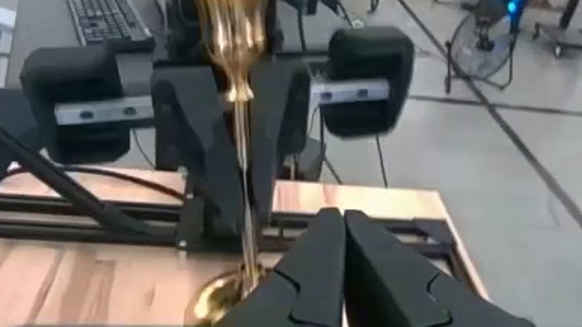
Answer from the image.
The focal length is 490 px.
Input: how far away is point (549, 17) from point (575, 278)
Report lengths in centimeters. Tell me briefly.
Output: The distance of point (575, 278) from point (549, 17) is about 381.3 centimeters.
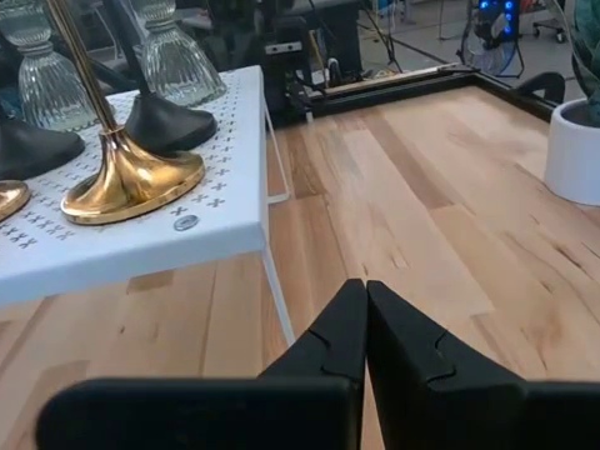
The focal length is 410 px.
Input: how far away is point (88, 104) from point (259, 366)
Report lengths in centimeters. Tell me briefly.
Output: The distance of point (259, 366) from point (88, 104) is about 25.5 centimeters.
